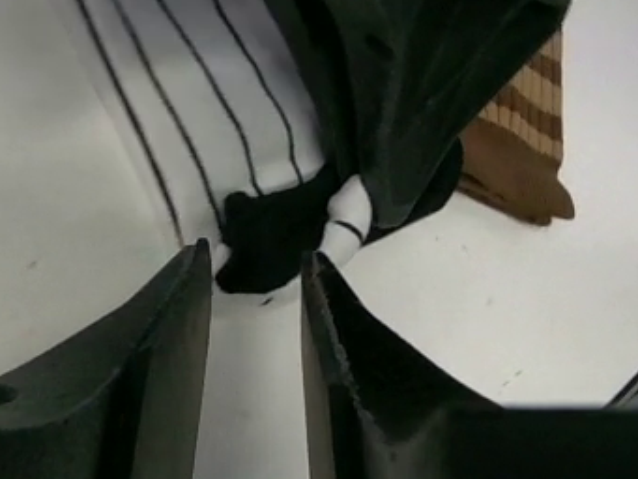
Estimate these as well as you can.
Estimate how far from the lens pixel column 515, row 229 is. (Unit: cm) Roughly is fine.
28cm or so.
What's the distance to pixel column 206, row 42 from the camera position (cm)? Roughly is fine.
I'd say 22cm.
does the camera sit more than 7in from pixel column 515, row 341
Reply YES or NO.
YES.
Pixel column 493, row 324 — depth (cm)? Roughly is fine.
The camera is 27cm from pixel column 493, row 324.
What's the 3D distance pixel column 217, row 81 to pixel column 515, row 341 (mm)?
142mm
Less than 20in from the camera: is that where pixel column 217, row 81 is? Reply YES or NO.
YES.
